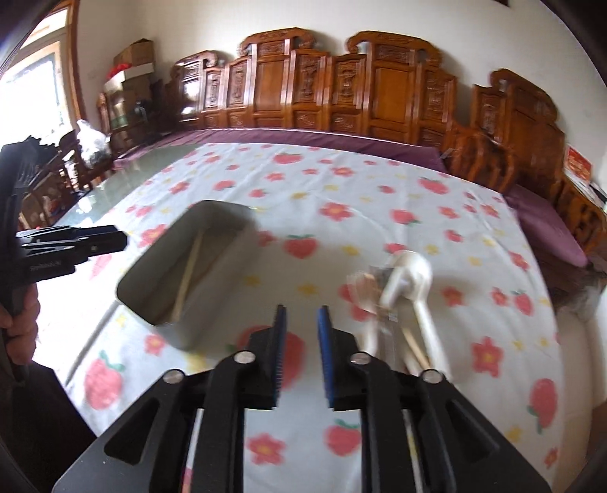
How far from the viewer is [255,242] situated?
32.3cm

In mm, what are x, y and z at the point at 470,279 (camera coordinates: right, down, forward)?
(255, 36, 285)

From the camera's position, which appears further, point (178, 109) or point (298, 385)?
point (178, 109)

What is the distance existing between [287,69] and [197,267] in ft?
4.340

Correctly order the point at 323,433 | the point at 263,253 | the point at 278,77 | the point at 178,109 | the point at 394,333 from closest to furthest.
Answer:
the point at 323,433, the point at 394,333, the point at 263,253, the point at 278,77, the point at 178,109

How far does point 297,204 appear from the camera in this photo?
0.422 meters

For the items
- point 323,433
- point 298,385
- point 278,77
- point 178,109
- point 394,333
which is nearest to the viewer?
point 323,433

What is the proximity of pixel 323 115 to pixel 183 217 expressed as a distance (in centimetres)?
112.4

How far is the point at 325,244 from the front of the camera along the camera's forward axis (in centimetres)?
34.4

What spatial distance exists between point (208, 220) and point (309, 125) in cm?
109.4

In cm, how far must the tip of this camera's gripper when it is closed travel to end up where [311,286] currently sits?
16.2

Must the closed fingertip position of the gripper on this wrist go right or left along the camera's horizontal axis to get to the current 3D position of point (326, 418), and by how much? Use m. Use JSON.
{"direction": "right", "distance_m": 0.022}

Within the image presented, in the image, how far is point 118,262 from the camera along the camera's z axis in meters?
0.327

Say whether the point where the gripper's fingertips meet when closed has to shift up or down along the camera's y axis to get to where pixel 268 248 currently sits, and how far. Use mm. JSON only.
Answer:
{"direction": "up", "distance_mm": 47}

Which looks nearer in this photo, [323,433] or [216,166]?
[323,433]

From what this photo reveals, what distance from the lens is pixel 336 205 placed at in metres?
0.419

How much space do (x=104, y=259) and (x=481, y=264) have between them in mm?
683

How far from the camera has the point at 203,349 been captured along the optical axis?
0.750 ft

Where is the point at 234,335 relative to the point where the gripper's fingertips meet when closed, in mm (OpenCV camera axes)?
(-77, 52, 114)

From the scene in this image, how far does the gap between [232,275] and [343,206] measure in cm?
24.1

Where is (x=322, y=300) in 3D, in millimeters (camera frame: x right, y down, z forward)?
(25, 53, 276)

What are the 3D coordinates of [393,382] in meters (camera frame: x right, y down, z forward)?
(0.031, 0.043, 0.067)

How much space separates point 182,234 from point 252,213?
12.0 centimetres

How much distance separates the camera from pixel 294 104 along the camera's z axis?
114.8 cm

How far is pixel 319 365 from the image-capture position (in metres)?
0.219

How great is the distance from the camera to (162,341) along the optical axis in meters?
0.232

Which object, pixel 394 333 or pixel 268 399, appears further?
pixel 394 333
